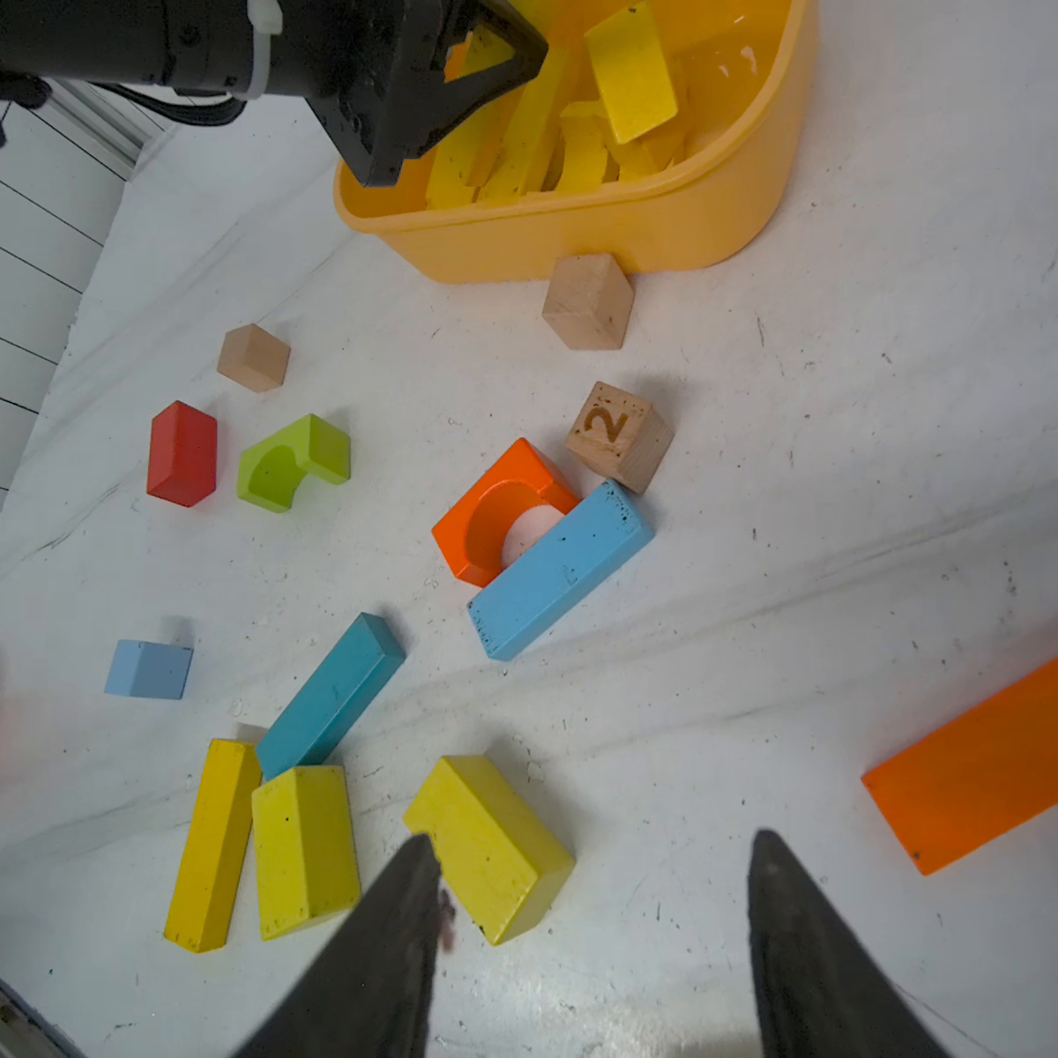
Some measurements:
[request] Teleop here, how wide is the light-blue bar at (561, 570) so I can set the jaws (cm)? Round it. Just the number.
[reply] 3
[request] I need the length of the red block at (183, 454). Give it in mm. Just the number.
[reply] 66
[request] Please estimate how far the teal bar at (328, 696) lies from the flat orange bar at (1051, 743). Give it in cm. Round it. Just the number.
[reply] 29
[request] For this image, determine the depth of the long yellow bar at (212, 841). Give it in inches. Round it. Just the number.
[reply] 12
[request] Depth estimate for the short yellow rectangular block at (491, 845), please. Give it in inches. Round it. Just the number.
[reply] 9
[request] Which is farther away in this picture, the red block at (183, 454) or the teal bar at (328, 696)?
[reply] red block
